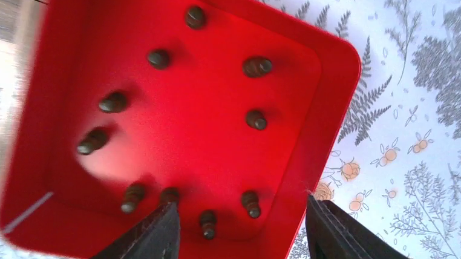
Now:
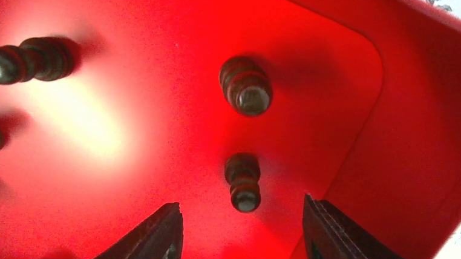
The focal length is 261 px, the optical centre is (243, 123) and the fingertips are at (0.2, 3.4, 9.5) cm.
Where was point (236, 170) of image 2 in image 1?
[253, 113]
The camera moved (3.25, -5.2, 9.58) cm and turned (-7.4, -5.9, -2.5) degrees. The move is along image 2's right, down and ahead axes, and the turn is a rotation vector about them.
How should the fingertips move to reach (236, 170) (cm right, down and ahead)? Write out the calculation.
In image 1: (253, 113)
Lens distortion: small
Corrected for the turn = (253, 113) rotated by (7.4, 5.9, 2.5) degrees = (282, 80)
Disparity in y = 80 − 170 = -90 px
Pixels from centre = 80 − 123 = -43 px
Depth = (focal length × move down − pixels from centre × move ahead) / disparity = (261 × (-5.2) − (-43) × 9.58) / (-90) = (-1357.2 − (-411.94)) / (-90) = -945.26 / (-90) = 10.5 cm
Right of the camera = (x − centre x) × depth / focal length = (236 − 243) × 10.5 / 261 = -0.3 cm
Down from the camera = (y − centre y) × depth / focal length = (170 − 123) × 10.5 / 261 = 1.9 cm
Offset = (right, down, depth) − fingertips = (-0.3, 1.9, 10.5) − (0.2, 3.4, 9.5) = (-0.5, -1.5, 1.0) cm
Would closing now pinch that exact spot? no
